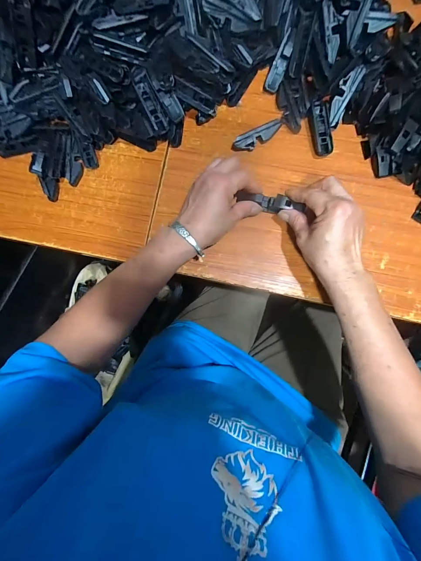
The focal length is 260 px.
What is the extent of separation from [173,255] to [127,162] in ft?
0.622

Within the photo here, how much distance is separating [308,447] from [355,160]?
37.9cm

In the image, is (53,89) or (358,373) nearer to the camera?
(358,373)

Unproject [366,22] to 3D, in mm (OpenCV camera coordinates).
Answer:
(207, -342, 345)

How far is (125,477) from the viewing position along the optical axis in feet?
0.659

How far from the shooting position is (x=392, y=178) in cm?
37.2

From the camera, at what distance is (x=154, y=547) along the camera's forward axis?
17.0cm

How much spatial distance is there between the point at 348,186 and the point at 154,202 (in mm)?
280

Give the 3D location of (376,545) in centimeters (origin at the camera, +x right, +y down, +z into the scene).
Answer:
(11.9, 19.1, 18.6)

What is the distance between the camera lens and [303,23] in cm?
35.1

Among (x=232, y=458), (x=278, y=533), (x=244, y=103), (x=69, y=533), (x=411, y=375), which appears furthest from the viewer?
(x=244, y=103)

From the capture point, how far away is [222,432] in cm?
25.2

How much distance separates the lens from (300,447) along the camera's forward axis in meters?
0.254

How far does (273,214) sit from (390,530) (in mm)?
344

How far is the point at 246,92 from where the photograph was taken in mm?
394

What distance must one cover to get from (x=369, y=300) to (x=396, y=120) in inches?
9.96

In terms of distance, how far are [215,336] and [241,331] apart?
69 millimetres

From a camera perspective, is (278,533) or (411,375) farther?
(411,375)

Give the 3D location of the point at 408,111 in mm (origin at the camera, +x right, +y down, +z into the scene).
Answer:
(261, -223, 343)

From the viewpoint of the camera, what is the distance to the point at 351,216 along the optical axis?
0.283 m

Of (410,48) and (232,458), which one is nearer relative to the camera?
(232,458)

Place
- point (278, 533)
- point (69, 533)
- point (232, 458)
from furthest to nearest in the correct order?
1. point (232, 458)
2. point (278, 533)
3. point (69, 533)

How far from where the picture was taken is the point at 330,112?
1.190 ft
